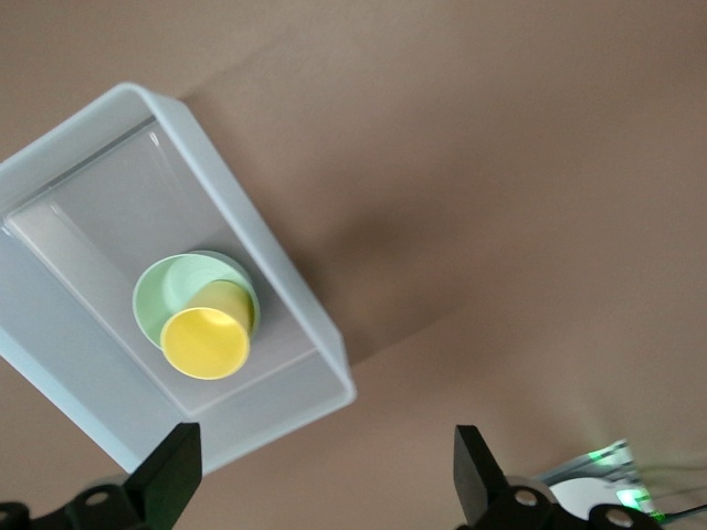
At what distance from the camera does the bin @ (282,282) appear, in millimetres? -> 367 mm
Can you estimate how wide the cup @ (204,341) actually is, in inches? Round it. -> 4 in
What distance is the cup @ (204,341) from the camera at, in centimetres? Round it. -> 40 cm
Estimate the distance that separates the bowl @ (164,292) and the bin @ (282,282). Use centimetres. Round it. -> 17 cm
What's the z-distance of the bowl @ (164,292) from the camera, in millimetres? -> 455 mm
